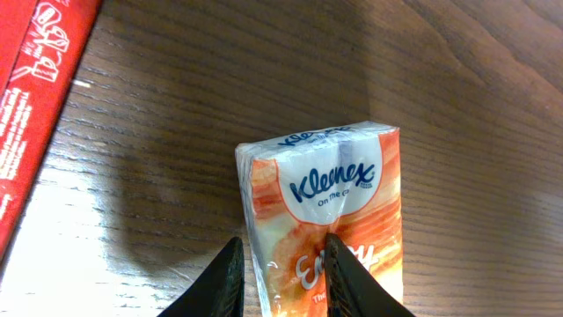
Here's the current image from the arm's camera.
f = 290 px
Question: As a shutter curtain closes across the frame starting from the left, which is hidden last, the red packet located at (x=46, y=25) or the orange-and-white Kleenex tissue pack?
Answer: the orange-and-white Kleenex tissue pack

Question: With y measured upward from the image's bottom edge, is the y of the red packet located at (x=46, y=25) greater than the y of the orange-and-white Kleenex tissue pack?
Answer: yes

Question: Which of the orange-and-white Kleenex tissue pack or the red packet located at (x=46, y=25) would a right-to-left scan of the image pass over first?
Answer: the orange-and-white Kleenex tissue pack

Question: Rejecting the object shown lower in the frame, which of the red packet located at (x=46, y=25) or the orange-and-white Kleenex tissue pack would be chosen?
Answer: the red packet

